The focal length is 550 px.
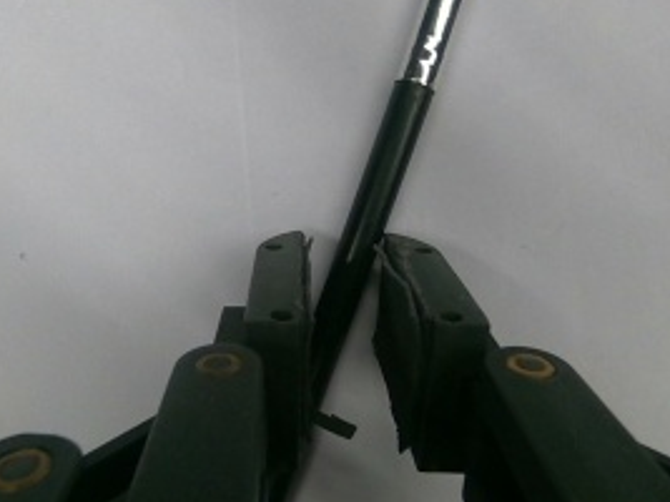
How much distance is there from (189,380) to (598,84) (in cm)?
9.5

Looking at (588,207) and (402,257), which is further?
(588,207)

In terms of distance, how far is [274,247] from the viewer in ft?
0.325

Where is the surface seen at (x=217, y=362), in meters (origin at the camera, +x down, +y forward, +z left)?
(0.015, 0.070, 0.015)

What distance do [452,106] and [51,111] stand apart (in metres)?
0.078

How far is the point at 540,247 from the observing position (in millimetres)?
111

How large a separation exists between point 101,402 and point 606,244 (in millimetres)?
108

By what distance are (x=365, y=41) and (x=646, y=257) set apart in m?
0.071

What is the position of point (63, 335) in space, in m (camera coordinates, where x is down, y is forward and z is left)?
(0.017, 0.107, 0.056)

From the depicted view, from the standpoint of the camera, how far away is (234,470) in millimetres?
53

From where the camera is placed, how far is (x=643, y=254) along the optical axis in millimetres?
113

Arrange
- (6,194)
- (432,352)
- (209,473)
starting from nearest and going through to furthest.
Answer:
(209,473) < (432,352) < (6,194)

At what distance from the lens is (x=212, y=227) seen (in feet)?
0.352

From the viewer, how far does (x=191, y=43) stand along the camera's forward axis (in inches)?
4.11

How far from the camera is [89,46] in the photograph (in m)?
0.103

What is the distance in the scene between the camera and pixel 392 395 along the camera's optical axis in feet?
0.278

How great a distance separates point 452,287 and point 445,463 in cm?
2.5

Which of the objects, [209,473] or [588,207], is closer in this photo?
[209,473]

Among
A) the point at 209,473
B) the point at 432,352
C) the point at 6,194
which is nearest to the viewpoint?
the point at 209,473

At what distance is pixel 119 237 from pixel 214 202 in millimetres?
21

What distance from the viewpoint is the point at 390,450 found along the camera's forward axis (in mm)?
114

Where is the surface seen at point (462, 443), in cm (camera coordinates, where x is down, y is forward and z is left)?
(2.7, 7.6, -1.8)

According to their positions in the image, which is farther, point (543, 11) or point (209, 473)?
point (543, 11)
